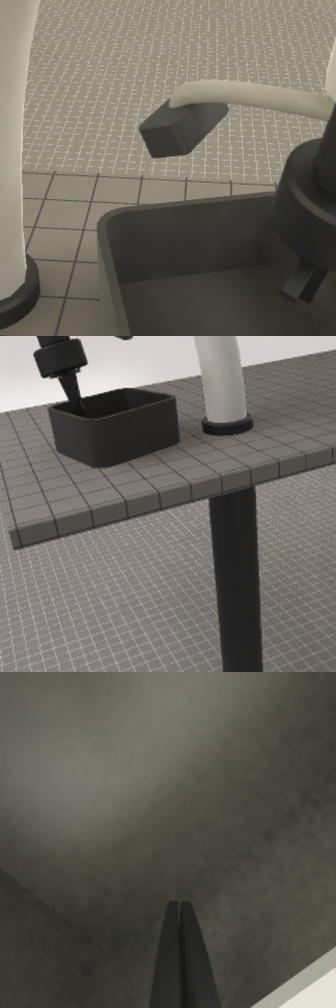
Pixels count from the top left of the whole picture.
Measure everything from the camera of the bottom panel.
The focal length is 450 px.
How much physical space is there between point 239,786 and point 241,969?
0.244 ft

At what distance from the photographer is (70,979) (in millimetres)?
171

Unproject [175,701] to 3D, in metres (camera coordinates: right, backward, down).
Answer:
(0.003, -0.168, -0.052)

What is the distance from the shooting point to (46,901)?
19.5 centimetres

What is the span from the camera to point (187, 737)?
0.174 meters

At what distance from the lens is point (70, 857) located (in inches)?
7.40

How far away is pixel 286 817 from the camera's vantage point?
0.192 metres

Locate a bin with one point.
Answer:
(127,817)

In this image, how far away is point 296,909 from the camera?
0.152 metres

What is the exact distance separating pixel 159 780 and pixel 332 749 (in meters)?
0.072

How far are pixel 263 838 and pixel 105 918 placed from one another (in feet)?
0.259

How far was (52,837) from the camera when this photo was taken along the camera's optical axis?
183mm

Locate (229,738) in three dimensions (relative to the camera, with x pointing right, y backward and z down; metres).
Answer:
(0.024, -0.177, -0.040)

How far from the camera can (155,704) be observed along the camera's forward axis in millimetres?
167
